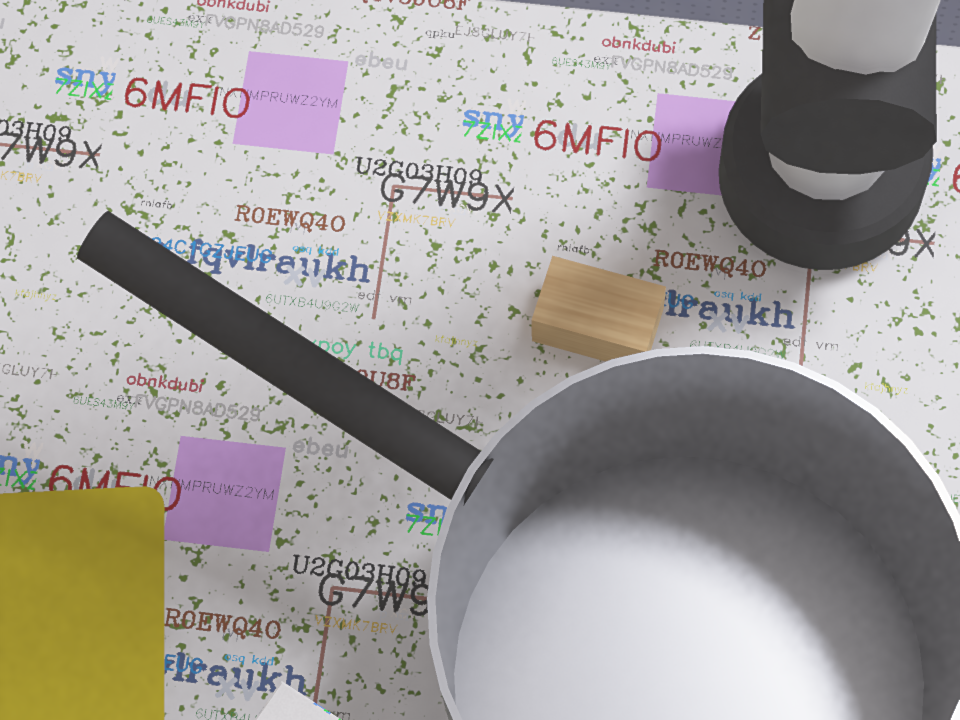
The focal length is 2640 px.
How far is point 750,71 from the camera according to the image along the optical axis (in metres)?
1.159

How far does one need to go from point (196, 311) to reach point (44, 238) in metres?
0.183

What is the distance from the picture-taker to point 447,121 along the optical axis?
1.154 m

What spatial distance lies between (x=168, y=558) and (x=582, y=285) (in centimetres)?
20.5

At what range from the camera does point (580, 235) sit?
3.718 ft

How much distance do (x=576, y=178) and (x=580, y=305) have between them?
0.073m

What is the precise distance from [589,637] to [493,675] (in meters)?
0.042

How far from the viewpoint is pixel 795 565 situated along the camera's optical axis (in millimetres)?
1074

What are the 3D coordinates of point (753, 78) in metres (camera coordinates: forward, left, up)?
(1.158, -0.120, 0.123)

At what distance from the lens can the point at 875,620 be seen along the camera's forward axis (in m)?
1.065

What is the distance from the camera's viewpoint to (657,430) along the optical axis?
1.062 m

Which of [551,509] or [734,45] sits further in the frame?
[734,45]

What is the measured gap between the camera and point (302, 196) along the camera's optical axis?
3.750 ft

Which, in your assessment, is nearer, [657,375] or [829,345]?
[657,375]

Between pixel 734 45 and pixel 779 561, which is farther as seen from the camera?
pixel 734 45

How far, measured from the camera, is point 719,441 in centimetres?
107.2

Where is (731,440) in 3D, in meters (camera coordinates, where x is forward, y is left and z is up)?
(1.069, -0.102, -0.033)
